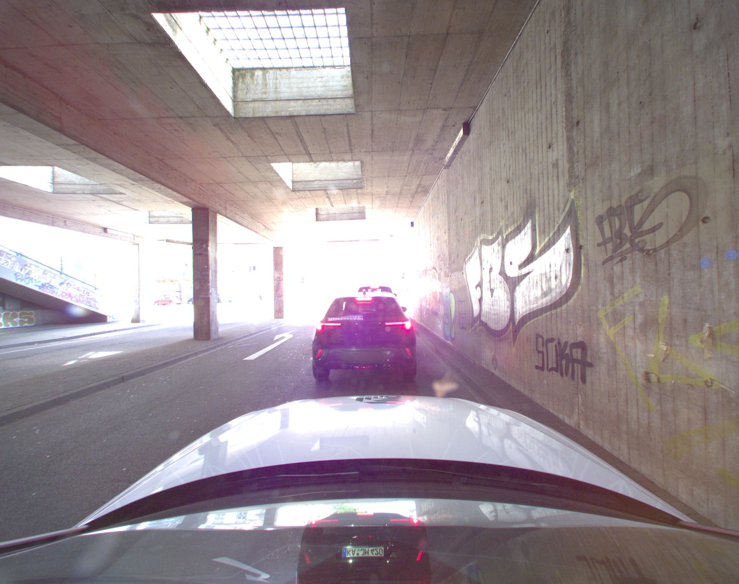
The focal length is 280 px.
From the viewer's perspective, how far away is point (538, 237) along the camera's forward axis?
11.1 feet

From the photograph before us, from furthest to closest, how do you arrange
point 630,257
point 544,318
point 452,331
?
1. point 452,331
2. point 544,318
3. point 630,257

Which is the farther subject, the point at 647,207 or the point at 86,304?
the point at 86,304

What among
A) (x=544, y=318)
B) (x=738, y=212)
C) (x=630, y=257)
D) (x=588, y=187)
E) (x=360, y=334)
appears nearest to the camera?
(x=738, y=212)

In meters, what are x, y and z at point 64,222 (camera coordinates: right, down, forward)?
(-13.35, -2.89, 11.89)

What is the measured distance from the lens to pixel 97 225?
12979 millimetres

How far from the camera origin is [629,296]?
2.22m

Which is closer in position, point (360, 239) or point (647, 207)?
point (647, 207)

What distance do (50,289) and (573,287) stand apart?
1985 centimetres

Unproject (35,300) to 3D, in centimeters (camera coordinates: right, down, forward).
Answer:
(-1631, 46, 1331)

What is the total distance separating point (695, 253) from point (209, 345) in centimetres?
910

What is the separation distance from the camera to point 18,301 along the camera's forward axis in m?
13.2

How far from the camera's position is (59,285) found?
13.2 meters

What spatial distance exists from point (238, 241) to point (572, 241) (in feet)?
58.5

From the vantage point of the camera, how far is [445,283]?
7.78 metres

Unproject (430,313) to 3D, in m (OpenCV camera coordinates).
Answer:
(2.02, 0.85, 10.12)

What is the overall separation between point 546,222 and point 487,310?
206 centimetres

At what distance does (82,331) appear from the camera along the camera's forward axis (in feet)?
40.0

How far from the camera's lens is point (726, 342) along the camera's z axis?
5.33 feet

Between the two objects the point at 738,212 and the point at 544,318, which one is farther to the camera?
the point at 544,318

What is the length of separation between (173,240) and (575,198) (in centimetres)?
2007

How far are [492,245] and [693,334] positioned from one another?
3.14m

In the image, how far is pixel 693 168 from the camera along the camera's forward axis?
5.79 ft
